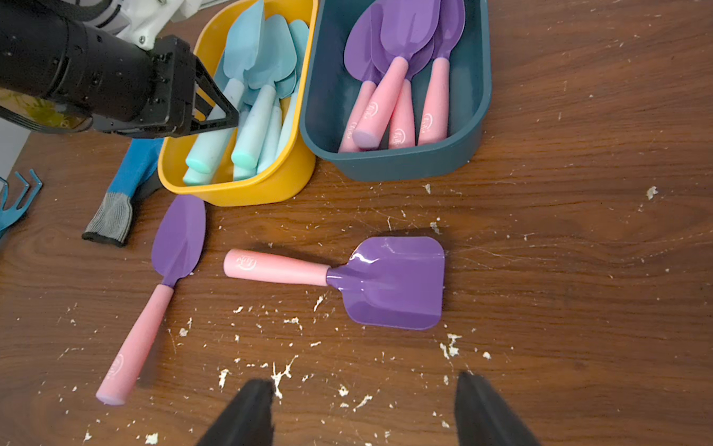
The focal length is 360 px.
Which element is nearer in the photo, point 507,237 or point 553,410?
point 553,410

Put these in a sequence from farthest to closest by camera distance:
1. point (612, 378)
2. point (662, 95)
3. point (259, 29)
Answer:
point (259, 29) > point (662, 95) > point (612, 378)

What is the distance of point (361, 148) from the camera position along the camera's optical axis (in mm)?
331

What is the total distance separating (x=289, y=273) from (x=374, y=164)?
123 mm

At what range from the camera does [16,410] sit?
41.3cm

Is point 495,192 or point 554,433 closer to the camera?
point 554,433

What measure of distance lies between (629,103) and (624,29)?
78 millimetres

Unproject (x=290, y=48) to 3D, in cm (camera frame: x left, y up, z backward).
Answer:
(7.7, 19.3, -40.6)

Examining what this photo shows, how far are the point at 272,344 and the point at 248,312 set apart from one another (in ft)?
0.138

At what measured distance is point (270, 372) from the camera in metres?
0.325

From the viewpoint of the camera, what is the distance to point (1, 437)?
405 mm

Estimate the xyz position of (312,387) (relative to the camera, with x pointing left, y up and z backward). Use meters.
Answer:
(0.037, -0.127, -0.308)

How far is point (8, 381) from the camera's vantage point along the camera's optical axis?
433 mm

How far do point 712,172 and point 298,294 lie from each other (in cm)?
34.0

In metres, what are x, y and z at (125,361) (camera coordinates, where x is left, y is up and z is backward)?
(0.219, -0.121, -0.343)

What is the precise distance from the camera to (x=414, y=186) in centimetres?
34.1

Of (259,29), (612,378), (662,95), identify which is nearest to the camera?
(612,378)

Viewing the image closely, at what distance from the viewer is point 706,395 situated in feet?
0.744

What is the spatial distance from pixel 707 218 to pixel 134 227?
0.570 meters

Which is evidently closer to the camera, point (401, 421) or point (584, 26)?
point (401, 421)

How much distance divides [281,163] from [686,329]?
1.027 feet

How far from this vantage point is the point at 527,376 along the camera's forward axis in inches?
10.28

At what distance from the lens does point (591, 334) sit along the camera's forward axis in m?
0.257
